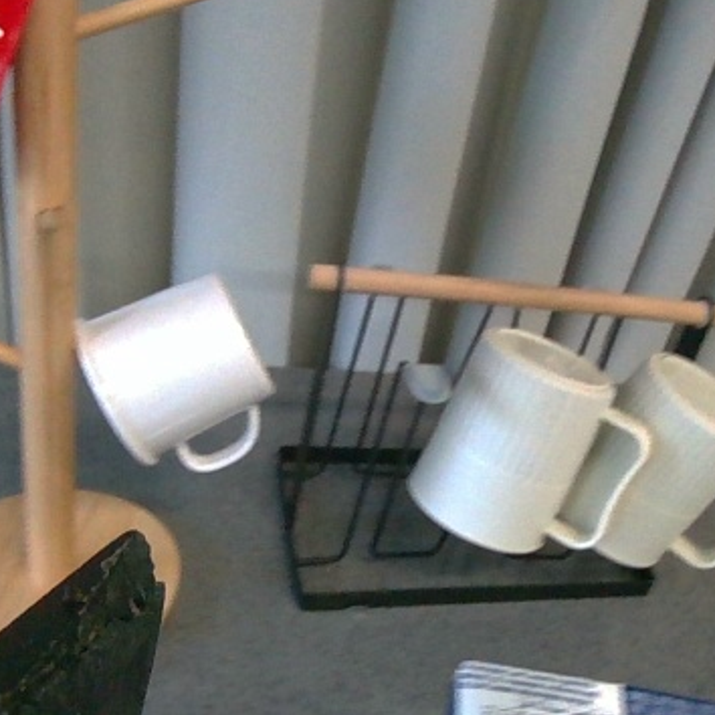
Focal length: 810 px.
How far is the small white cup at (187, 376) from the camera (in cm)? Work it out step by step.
Physical span ≈ 6.6 cm
Opposite edges: (108, 416), (250, 345)
Span in pixels = √((250 - 108)² + (416 - 345)²) = 159 px
Distance from the camera = focal length · physical span / span in pixels = 810 · 6.6 / 159 = 33.6 cm
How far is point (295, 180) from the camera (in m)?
0.547
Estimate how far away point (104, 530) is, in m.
0.438
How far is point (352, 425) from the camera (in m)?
0.586
